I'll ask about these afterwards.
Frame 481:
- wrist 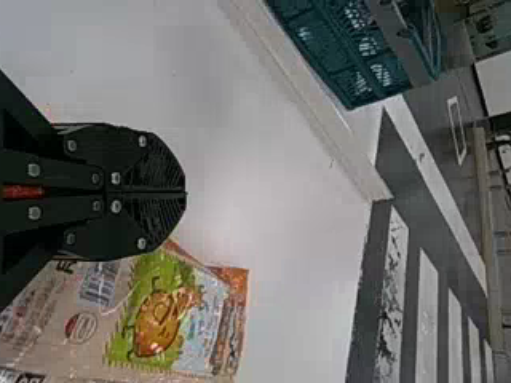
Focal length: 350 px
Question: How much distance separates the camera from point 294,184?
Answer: Looks like 0.46 m.

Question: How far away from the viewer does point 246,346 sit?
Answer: About 0.35 m.

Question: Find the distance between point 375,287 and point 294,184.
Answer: The distance is about 2.07 m.

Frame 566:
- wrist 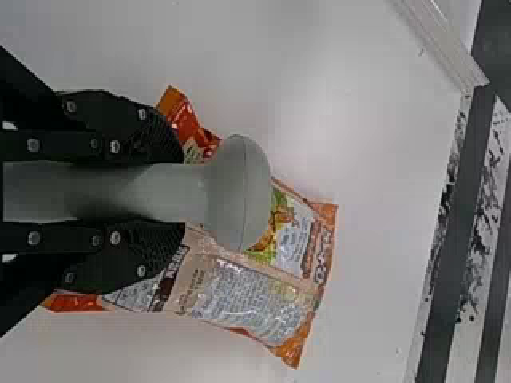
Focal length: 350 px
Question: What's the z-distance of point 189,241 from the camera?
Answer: That's 0.25 m.

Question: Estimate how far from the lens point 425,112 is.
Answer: 0.52 m, roughly.

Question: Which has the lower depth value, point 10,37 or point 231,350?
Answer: Point 10,37, it seems.

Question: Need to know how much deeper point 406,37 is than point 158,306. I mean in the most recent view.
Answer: My estimate is 0.26 m.

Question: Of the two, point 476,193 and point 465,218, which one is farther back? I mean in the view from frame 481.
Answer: I'd go with point 476,193.

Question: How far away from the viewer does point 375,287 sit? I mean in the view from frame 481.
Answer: Roughly 2.27 m from the viewpoint.

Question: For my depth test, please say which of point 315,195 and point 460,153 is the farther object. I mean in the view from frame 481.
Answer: Farther: point 460,153

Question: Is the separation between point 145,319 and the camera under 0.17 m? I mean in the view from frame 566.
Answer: nope

